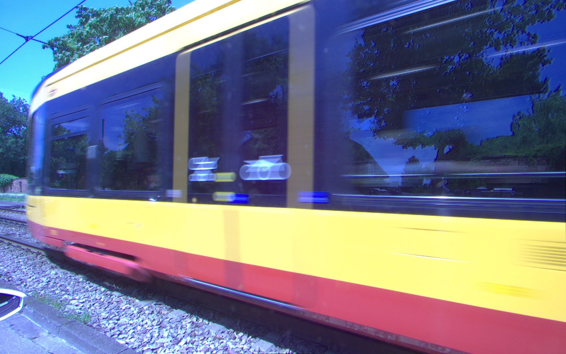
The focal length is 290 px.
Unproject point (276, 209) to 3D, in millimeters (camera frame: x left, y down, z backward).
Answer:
(57, 211, -2369)

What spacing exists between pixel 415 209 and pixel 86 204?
4364 mm

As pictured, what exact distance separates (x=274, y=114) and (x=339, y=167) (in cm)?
70

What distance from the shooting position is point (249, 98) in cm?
261

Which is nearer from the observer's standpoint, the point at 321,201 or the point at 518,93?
the point at 321,201

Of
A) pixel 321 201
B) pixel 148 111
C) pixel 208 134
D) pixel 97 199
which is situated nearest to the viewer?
pixel 321 201

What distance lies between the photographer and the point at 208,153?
2807 mm

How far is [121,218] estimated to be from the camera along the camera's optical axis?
3.70 metres

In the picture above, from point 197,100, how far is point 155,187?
108 cm

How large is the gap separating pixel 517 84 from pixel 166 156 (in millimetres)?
4287

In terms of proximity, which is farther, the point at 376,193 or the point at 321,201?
the point at 321,201

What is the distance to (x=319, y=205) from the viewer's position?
2.21 meters

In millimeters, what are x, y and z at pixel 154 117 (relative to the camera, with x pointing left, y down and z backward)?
(1504, -728, -3368)

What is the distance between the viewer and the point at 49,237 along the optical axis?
5.01 meters

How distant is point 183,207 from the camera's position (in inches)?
119

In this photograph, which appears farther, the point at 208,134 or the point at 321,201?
the point at 208,134

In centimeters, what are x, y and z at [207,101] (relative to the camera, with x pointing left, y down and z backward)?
(72, -73, -272)

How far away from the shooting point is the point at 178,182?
308 cm

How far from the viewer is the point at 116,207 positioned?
149 inches

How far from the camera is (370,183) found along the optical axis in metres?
2.21

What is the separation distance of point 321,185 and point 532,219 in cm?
132

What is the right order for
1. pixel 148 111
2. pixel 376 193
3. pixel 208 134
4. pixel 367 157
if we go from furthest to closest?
pixel 148 111 > pixel 208 134 > pixel 367 157 > pixel 376 193

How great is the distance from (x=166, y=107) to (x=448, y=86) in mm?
2946
